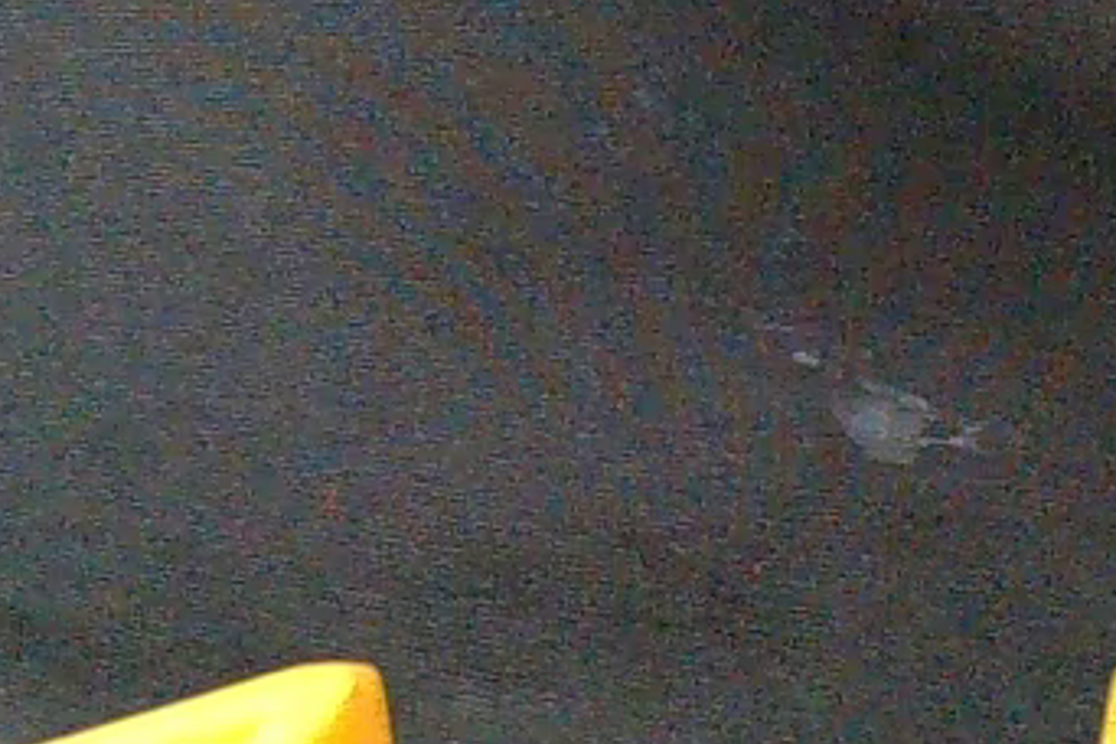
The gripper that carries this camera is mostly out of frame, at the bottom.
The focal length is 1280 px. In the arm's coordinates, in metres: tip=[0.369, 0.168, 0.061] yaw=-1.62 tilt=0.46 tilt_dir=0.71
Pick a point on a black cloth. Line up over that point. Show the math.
Black cloth: pixel (341, 164)
Spot straight below the gripper: (877, 531)
Gap right in the picture: about -0.063 m
Gap up in the picture: about 0.038 m
Picture right, in the arm's axes = (cos(yaw), sin(yaw)) = (cos(-1.62), sin(-1.62)) = (-0.049, -0.999)
Picture up, in the arm's axes = (-sin(yaw), cos(yaw)) = (0.999, -0.049)
Move = gap right * picture right + gap up * picture up = -0.063 * (-0.049, -0.999) + 0.038 * (0.999, -0.049) = (0.041, 0.061) m
New position = tip + move = (0.369, 0.168) + (0.041, 0.061) = (0.410, 0.229) m
Distance to move = sqrt(0.041^2 + 0.061^2) = 0.073 m
Already lined up (within 0.02 m)? 0.073 >= 0.02, so no
